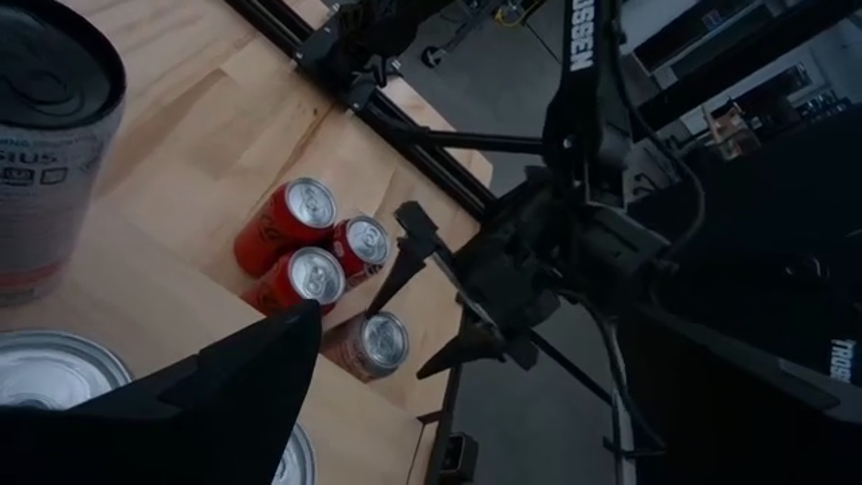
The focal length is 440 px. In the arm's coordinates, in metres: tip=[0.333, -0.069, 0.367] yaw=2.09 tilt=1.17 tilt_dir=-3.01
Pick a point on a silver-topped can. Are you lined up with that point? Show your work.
Silver-topped can: pixel (367, 344)
Going straight down, the gripper lands: below the image
Gap right in the image ≈ 0.123 m
Gap up in the image ≈ 0.122 m
Image right, in the arm's axes = (cos(yaw), sin(yaw)) = (cos(2.09), sin(2.09)) = (-0.496, 0.868)
Image up, in the arm's axes = (-sin(yaw), cos(yaw)) = (-0.868, -0.496)
Move = gap right * image right + gap up * image up = 0.123 * (-0.496, 0.868) + 0.122 * (-0.868, -0.496) = (-0.167, 0.046) m
Target = tip + move = (0.333, -0.069) + (-0.167, 0.046) = (0.166, -0.023) m
Distance to move = sqrt((-0.167)^2 + 0.046^2) = 0.173 m
Lined up (within 0.02 m)? 0.173 >= 0.02, so no
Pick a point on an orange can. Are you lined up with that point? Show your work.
Orange can: pixel (291, 224)
Going straight down, the gripper lands: below the image
Gap right in the image ≈ 0.030 m
Gap up in the image ≈ 0.214 m
Image right, in the arm's axes = (cos(yaw), sin(yaw)) = (cos(2.09), sin(2.09)) = (-0.496, 0.868)
Image up, in the arm's axes = (-sin(yaw), cos(yaw)) = (-0.868, -0.496)
Move = gap right * image right + gap up * image up = 0.030 * (-0.496, 0.868) + 0.214 * (-0.868, -0.496) = (-0.201, -0.080) m
Target = tip + move = (0.333, -0.069) + (-0.201, -0.080) = (0.132, -0.149) m
Distance to move = sqrt((-0.201)^2 + (-0.080)^2) = 0.216 m
Lined up (within 0.02 m)? 0.216 >= 0.02, so no
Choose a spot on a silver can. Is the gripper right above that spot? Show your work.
Silver can: pixel (61, 369)
Going straight down, the gripper lands: below the image
Gap right in the image ≈ -0.073 m
Gap up in the image ≈ -0.001 m
Image right, in the arm's axes = (cos(yaw), sin(yaw)) = (cos(2.09), sin(2.09)) = (-0.496, 0.868)
Image up, in the arm's axes = (-sin(yaw), cos(yaw)) = (-0.868, -0.496)
Move = gap right * image right + gap up * image up = -0.073 * (-0.496, 0.868) + (-0.001) * (-0.868, -0.496) = (0.037, -0.063) m
Target = tip + move = (0.333, -0.069) + (0.037, -0.063) = (0.370, -0.132) m
Distance to move = sqrt(0.037^2 + (-0.063)^2) = 0.073 m
Lined up (within 0.02 m)? 0.073 >= 0.02, so no
